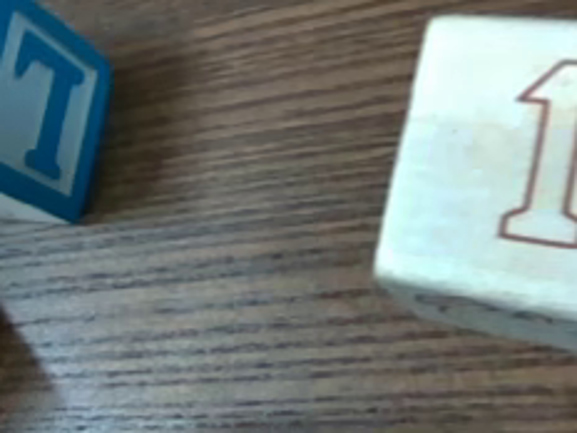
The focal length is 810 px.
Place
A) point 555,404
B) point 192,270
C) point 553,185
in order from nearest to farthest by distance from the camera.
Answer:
point 553,185
point 555,404
point 192,270

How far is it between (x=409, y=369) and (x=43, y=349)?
6.1 cm

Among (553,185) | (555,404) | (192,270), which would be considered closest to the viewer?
(553,185)

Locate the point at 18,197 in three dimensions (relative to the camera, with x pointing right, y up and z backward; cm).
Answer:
(-4.1, 0.3, -12.0)

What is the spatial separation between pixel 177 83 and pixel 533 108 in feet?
0.230

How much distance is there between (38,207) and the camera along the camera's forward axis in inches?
4.90

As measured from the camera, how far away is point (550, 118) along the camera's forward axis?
8.2 centimetres

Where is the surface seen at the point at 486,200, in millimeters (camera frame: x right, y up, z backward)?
(20, 2, -83)

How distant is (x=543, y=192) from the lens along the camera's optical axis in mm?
81

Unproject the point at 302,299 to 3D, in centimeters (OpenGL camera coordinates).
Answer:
(0.2, -1.2, -11.9)

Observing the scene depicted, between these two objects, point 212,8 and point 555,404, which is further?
point 212,8

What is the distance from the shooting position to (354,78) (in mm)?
125

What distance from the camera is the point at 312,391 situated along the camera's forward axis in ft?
0.376

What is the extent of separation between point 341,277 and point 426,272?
0.035 metres

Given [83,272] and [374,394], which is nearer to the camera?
[374,394]

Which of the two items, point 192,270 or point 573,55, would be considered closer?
point 573,55

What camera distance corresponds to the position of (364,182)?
12.1cm

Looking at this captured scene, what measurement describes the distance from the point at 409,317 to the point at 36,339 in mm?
62

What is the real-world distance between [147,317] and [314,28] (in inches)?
2.09

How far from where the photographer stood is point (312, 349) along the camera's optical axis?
0.116 meters

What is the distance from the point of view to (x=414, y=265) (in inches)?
3.32

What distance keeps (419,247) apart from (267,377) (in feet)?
0.137

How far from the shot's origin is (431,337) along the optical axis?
4.37 inches
